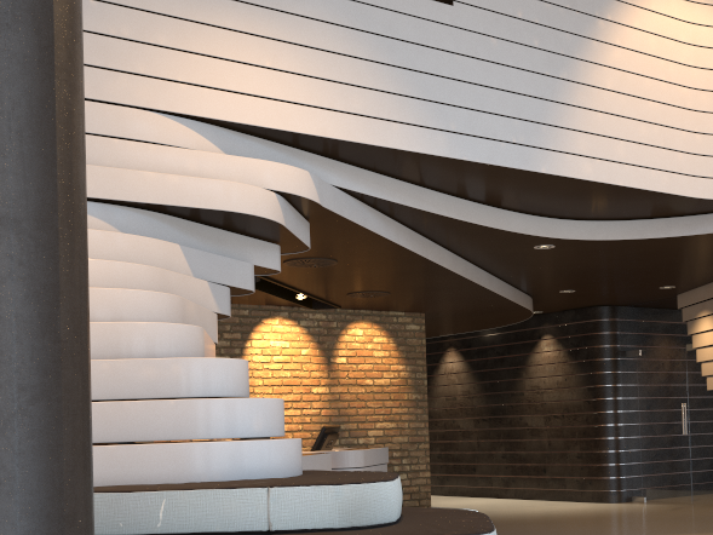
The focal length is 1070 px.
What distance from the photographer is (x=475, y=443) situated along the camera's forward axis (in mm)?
16344

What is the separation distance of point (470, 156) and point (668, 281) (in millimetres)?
5780

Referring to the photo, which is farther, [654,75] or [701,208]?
[701,208]

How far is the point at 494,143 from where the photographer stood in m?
7.41

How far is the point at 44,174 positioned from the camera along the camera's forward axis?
1946 millimetres

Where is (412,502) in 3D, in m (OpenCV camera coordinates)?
(0.67, 2.84, 12.70)

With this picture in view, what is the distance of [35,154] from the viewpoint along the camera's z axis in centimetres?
194

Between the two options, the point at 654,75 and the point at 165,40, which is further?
the point at 654,75

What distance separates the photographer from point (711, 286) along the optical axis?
12.4 meters

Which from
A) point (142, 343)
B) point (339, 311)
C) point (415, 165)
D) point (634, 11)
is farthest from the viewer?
point (339, 311)

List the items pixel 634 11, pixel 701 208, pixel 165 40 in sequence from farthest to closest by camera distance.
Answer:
1. pixel 701 208
2. pixel 634 11
3. pixel 165 40

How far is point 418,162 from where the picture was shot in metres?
7.30

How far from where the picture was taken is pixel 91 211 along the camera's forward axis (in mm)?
5707

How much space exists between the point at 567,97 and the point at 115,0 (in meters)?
3.38

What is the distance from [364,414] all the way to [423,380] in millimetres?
965

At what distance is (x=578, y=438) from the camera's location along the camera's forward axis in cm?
1456

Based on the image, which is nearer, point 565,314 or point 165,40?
point 165,40

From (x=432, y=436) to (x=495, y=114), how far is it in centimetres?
1047

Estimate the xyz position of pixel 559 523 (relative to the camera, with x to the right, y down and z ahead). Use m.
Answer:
(2.24, 2.81, 11.43)

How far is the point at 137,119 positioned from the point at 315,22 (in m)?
1.37

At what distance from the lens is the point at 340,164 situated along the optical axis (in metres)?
7.18

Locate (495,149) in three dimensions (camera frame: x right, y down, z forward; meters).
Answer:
(0.96, -0.80, 7.41)

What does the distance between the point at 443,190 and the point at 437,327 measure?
7.08 metres
